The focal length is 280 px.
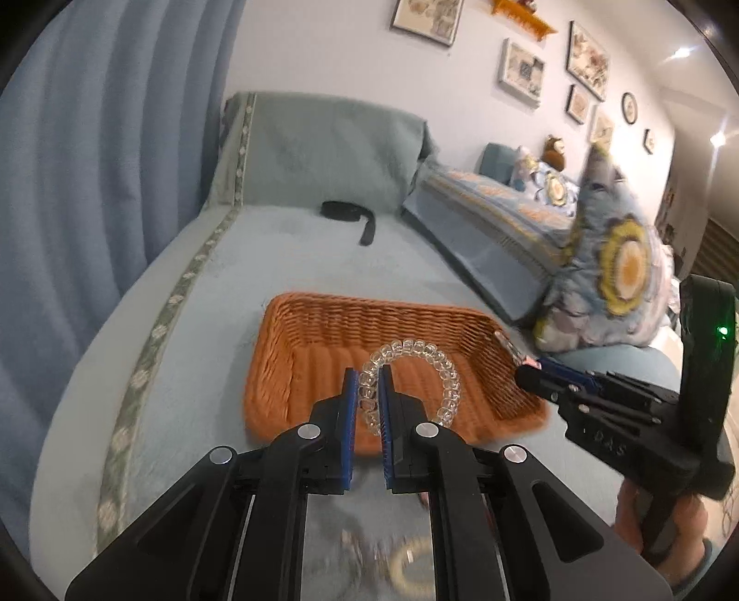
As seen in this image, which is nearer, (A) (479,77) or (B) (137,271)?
(B) (137,271)

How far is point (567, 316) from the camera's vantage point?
398mm

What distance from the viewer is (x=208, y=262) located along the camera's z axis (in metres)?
0.51

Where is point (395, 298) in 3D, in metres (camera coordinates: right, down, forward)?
(0.048, -0.012, 0.507)

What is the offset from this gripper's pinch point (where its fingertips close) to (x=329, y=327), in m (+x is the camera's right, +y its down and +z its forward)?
(-0.048, -0.008, 0.215)

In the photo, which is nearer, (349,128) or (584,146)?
(349,128)

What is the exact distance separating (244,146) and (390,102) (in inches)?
25.94

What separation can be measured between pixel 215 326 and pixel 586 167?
653 mm

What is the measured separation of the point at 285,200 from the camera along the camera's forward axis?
0.96 m

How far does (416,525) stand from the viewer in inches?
7.37

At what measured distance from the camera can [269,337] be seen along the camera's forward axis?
26.2cm

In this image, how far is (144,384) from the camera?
24.2 cm

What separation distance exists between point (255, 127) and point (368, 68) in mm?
558

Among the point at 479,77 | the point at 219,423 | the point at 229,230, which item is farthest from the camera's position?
the point at 479,77

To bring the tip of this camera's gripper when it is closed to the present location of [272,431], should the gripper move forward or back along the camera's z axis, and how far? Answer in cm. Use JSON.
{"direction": "forward", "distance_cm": 5.3}

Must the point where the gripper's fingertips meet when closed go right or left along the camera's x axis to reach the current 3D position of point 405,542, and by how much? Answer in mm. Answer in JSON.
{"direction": "right", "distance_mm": 31}

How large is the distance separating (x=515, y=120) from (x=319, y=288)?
4.772ft

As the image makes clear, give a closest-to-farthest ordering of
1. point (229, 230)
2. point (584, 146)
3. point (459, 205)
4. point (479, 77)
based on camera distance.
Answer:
1. point (229, 230)
2. point (459, 205)
3. point (479, 77)
4. point (584, 146)

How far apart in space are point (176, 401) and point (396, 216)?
101.0cm

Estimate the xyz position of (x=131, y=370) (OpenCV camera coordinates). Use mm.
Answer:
(-290, 80, 251)

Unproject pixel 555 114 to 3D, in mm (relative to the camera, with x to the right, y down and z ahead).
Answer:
(1118, -1139, 1129)

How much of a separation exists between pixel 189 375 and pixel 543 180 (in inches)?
57.00

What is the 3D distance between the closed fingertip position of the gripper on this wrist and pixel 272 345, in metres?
0.17

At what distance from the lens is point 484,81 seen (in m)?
1.00

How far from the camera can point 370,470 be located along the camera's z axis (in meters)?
0.23

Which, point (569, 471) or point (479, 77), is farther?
point (479, 77)

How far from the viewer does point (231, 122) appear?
0.81m
